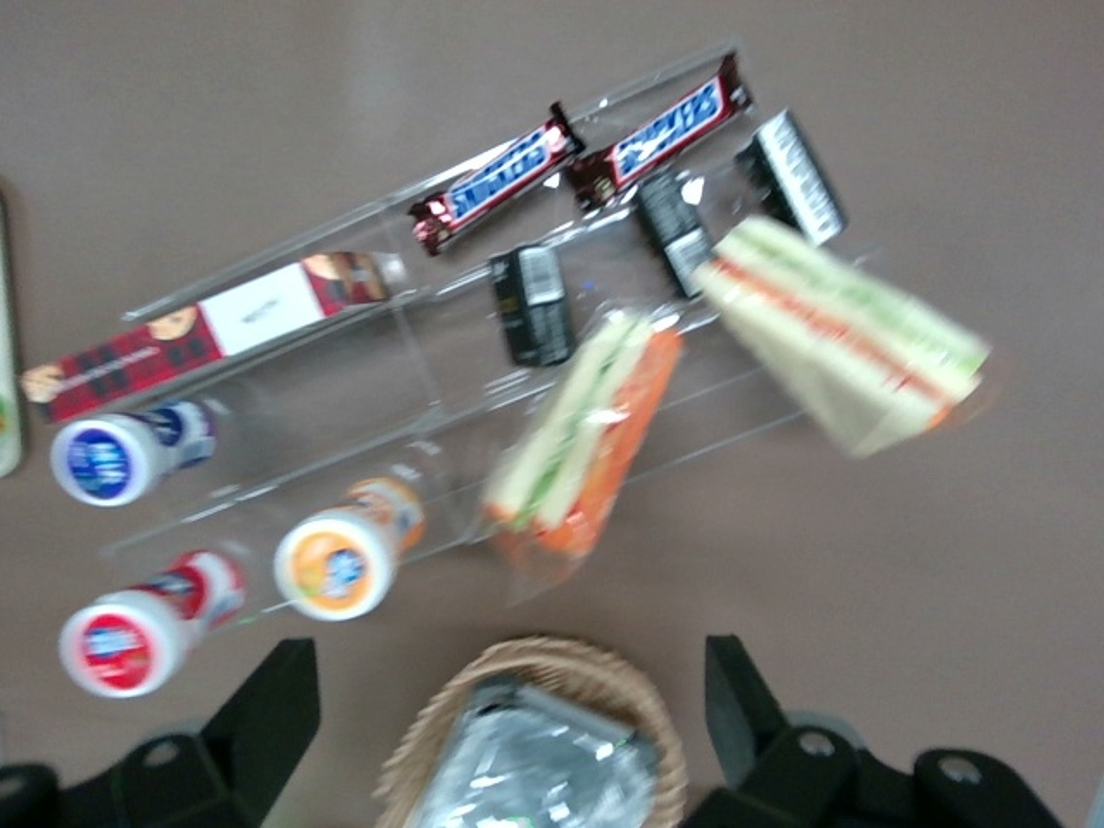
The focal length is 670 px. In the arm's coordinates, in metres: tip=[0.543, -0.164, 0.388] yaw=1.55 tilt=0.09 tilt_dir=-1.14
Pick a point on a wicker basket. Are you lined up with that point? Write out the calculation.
Wicker basket: pixel (526, 733)
Where the gripper would land: (567, 472)
Error right in the picture ≈ -0.048 m
Error up in the picture ≈ -0.257 m
Picture right, in the arm's axes = (cos(yaw), sin(yaw)) = (cos(1.55), sin(1.55)) = (0.021, 1.000)
Picture up, in the arm's axes = (-sin(yaw), cos(yaw)) = (-1.000, 0.021)
Move = error right × picture right + error up × picture up = -0.048 × (0.021, 1.000) + (-0.257) × (-1.000, 0.021) = (0.256, -0.053) m
Goal = tip + move = (0.543, -0.164) + (0.256, -0.053) = (0.799, -0.217) m
Length of the move = √(0.256² + (-0.053)²) = 0.261 m
Lined up (within 0.02 m)? 0.261 ≥ 0.02, so no
